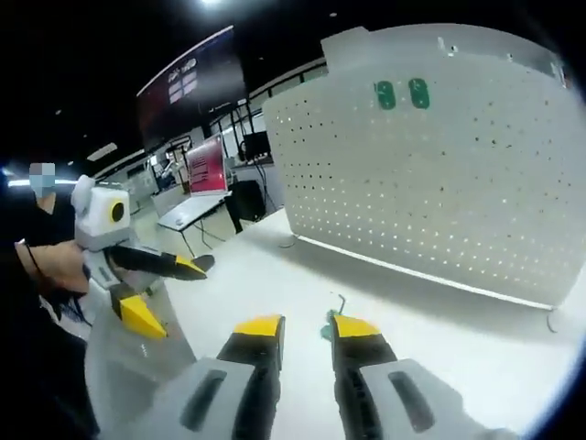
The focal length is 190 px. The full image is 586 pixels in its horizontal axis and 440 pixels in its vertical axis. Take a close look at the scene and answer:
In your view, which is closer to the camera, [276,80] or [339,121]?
[339,121]

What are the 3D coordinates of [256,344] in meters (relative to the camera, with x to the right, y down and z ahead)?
(-0.020, 0.051, 0.070)

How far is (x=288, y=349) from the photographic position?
0.820 ft

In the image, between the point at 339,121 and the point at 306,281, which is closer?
the point at 339,121

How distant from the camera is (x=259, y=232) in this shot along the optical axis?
626 mm

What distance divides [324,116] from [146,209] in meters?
6.169

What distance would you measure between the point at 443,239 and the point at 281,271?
336 mm

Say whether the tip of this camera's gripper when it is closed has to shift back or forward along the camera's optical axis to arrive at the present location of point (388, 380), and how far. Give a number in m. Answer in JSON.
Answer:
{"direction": "back", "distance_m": 0.084}

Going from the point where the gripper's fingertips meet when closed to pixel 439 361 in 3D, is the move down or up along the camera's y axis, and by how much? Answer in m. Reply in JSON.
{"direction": "down", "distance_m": 0.131}

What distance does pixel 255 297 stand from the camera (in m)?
0.366

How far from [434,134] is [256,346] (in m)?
0.293

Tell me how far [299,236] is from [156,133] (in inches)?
30.56

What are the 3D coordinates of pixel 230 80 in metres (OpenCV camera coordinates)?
(-0.245, -0.480, 0.474)

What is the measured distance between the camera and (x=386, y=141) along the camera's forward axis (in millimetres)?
254

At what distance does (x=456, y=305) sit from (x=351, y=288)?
8.03 inches

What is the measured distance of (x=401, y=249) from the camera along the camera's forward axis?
324 mm

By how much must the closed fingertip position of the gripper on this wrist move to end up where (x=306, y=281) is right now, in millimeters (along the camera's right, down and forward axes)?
(-7, 60, 255)

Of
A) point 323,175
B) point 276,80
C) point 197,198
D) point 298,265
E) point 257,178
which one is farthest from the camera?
point 276,80

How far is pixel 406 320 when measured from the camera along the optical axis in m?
0.248

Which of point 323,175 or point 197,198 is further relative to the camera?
point 197,198

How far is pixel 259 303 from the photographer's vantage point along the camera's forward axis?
1.146 feet

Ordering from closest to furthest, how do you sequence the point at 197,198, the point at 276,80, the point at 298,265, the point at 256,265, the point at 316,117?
the point at 316,117 < the point at 298,265 < the point at 256,265 < the point at 197,198 < the point at 276,80

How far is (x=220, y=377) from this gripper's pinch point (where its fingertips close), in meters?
0.091

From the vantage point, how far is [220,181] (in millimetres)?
699

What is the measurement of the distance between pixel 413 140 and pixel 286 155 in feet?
0.912

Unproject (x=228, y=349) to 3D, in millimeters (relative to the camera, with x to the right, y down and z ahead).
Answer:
(-31, 50, 62)

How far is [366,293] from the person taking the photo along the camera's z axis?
1.050ft
